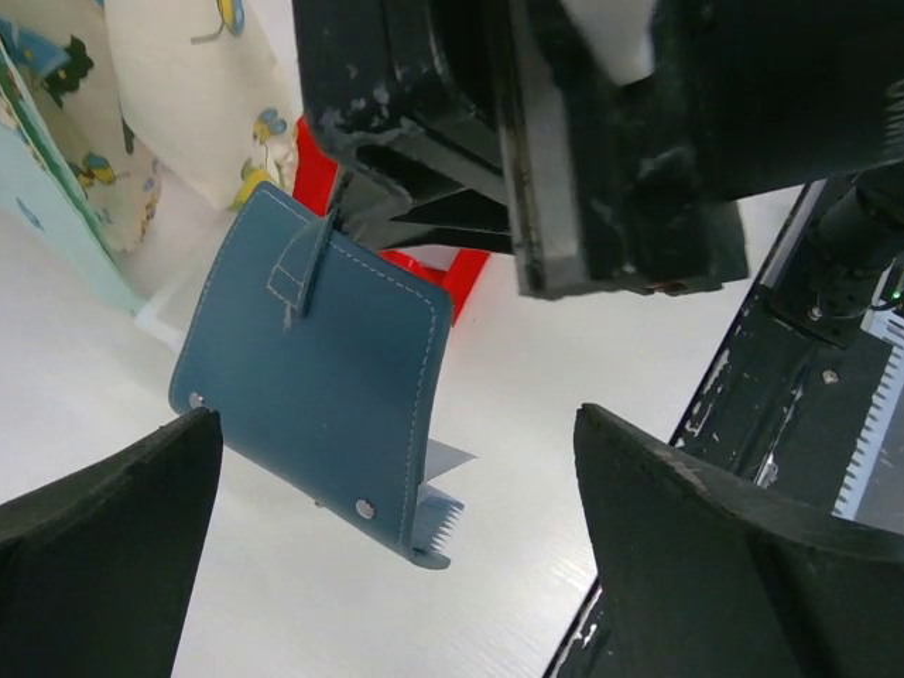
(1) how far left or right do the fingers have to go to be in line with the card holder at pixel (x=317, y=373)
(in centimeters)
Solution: 2.1 cm left to line up with the card holder at pixel (x=317, y=373).
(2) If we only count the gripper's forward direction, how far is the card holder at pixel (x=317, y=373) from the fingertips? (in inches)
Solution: 0.7 in.
